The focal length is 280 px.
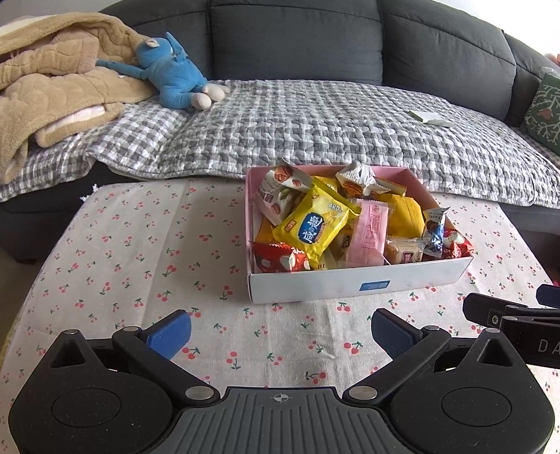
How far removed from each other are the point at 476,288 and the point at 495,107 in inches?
37.16

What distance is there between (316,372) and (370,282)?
0.338 ft

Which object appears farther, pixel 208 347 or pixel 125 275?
pixel 125 275

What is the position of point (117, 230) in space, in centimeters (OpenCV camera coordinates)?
(-23.8, 0.1, 35.9)

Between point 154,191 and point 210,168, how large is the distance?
0.102 m

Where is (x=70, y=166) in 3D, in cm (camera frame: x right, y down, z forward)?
(-43.7, -13.5, 45.3)

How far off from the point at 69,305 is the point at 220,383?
0.214m

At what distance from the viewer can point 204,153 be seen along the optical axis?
1.452 feet

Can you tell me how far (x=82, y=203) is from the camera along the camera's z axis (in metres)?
0.461

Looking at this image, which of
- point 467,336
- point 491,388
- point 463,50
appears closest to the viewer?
point 491,388

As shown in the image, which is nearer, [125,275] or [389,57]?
[125,275]

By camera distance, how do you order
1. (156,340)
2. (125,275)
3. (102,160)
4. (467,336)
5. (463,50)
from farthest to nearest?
(463,50)
(102,160)
(125,275)
(467,336)
(156,340)

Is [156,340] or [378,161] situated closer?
[156,340]

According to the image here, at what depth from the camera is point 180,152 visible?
0.456 meters

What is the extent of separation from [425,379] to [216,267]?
0.281 m

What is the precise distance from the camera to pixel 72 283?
0.283 metres

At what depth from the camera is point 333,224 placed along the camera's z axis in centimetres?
29.1

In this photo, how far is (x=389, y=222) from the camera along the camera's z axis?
1.060ft

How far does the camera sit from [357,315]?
26.2 cm

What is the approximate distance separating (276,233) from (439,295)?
203 millimetres

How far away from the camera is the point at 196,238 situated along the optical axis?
0.350 m

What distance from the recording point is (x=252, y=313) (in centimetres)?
27.1

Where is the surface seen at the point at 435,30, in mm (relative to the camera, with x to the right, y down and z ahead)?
(537, -701, 681)
